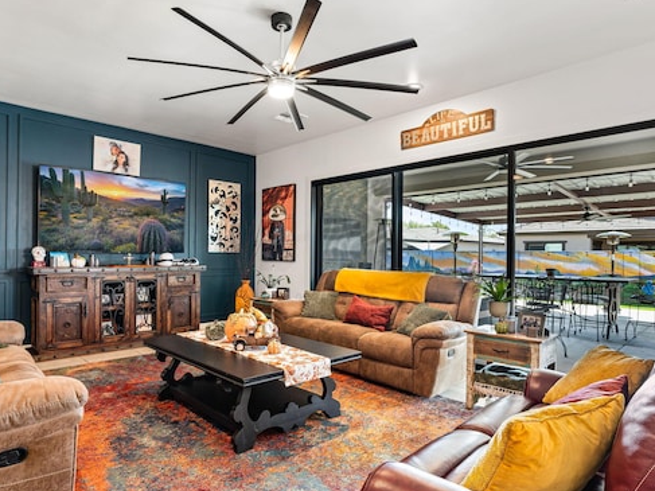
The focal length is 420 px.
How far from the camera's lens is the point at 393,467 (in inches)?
47.7

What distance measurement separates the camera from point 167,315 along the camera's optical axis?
5.55 metres

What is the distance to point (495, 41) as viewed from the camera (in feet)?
11.0

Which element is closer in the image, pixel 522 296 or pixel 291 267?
pixel 522 296

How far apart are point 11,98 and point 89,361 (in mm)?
3056

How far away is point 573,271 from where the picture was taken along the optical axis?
3941 millimetres

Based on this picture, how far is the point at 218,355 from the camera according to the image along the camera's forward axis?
302 cm

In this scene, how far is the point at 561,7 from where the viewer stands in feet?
9.58

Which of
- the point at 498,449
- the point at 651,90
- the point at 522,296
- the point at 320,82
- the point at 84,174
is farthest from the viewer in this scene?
the point at 84,174

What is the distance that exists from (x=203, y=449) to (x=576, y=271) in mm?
3491

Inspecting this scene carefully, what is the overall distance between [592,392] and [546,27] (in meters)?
2.83

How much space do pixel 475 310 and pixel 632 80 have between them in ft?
7.38

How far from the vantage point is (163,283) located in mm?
5504

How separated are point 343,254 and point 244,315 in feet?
9.11

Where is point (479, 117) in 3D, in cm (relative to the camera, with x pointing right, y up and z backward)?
(153, 129, -438)

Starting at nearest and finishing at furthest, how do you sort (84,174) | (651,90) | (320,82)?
1. (320,82)
2. (651,90)
3. (84,174)

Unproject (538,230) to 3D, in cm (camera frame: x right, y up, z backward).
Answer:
(202, 14, -414)

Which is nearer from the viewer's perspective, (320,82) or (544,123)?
(320,82)

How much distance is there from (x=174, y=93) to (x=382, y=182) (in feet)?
8.77

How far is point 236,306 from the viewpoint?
6.56 m

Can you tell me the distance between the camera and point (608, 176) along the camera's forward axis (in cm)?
383

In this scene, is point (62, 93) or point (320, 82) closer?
point (320, 82)

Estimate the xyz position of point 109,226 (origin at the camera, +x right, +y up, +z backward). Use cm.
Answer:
(-287, 24, -542)
